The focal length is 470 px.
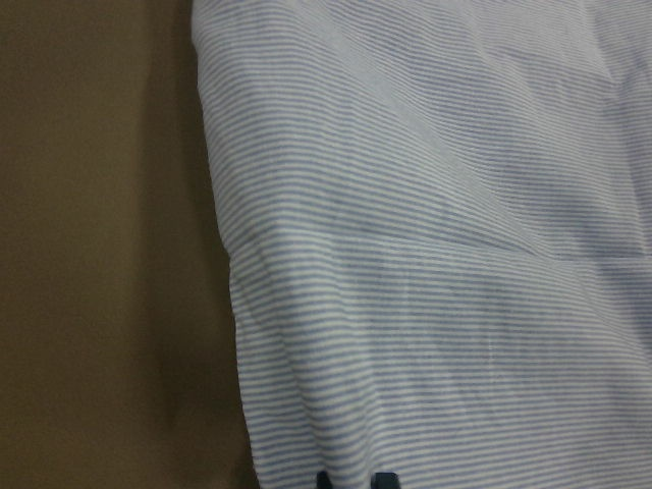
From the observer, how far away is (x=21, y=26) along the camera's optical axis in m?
0.168

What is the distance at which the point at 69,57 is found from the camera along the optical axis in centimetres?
17.2

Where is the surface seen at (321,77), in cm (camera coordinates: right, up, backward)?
(-0.2, 6.1, -17.1)

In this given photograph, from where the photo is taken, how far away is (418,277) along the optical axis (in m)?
0.173

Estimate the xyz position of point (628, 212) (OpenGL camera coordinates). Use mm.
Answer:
(165, 19, -258)

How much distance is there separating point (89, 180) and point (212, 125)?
0.047m

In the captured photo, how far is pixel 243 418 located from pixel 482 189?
14.2 centimetres

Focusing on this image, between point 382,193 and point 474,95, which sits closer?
point 382,193

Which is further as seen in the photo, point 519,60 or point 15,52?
point 519,60

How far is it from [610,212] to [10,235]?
27.3 cm

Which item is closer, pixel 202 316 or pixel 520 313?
pixel 202 316

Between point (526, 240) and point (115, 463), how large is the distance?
0.186 meters

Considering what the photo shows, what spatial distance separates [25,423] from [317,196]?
0.368 feet

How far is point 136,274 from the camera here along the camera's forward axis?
163 millimetres

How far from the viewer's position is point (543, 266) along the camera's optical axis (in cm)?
21.8

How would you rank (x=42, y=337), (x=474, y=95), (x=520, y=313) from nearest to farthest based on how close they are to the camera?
(x=42, y=337) < (x=520, y=313) < (x=474, y=95)

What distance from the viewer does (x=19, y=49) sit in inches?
6.52

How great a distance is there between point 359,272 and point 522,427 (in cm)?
9.6

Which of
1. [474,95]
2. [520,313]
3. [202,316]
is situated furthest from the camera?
[474,95]

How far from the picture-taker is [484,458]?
0.177 metres

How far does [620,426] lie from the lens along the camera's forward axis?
0.211 m

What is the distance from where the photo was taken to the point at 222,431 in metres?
0.162

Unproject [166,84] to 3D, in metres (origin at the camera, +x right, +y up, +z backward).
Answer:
(-0.062, 0.063, -0.184)
